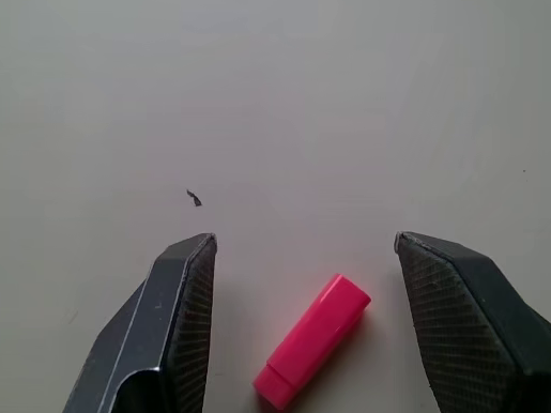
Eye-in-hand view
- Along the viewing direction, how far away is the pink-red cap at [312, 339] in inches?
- ~4.0 inches
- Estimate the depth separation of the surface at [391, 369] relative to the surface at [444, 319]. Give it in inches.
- ~1.1 inches
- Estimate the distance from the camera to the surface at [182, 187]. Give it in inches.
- ~5.0 inches
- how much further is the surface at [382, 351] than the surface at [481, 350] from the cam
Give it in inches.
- ~1.6 inches
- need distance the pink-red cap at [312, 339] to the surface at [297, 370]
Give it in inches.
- ~0.3 inches
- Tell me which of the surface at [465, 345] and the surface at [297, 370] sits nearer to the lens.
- The surface at [465, 345]
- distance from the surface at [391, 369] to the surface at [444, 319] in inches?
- ~1.3 inches
